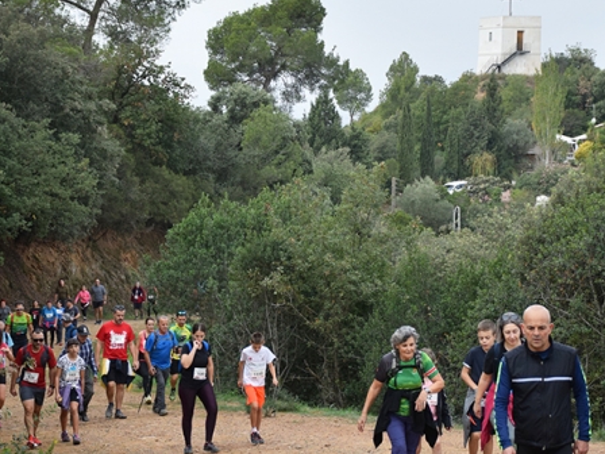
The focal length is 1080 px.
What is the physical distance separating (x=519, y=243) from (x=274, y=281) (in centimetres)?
581

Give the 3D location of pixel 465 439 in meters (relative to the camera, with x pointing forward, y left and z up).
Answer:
(12.30, -1.87, -2.44)

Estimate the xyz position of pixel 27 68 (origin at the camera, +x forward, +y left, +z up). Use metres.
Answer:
(41.48, 10.52, 6.07)

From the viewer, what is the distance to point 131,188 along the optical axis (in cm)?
4954

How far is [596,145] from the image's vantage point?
1735 inches

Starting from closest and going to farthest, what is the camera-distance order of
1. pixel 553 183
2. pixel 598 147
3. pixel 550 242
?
pixel 550 242 → pixel 598 147 → pixel 553 183

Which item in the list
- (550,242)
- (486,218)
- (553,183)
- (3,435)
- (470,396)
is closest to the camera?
(470,396)

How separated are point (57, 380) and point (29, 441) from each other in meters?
1.68

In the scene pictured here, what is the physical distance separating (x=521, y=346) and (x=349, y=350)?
18316 mm

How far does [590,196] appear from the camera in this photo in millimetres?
22471

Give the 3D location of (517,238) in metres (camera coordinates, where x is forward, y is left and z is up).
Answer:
(23.36, -4.66, -0.25)

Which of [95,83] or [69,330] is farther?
[95,83]

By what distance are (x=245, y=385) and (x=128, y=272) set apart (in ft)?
115

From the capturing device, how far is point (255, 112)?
6520 centimetres

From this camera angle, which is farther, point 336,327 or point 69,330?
point 336,327

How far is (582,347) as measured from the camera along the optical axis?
70.6ft

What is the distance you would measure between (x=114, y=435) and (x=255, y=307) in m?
9.34

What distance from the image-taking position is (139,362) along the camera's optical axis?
19.9 m

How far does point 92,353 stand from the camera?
17.0m

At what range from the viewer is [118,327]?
1908 cm

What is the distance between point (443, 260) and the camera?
26.1 metres

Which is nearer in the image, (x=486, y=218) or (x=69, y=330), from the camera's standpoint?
(x=69, y=330)

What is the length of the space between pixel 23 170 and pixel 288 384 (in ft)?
50.6
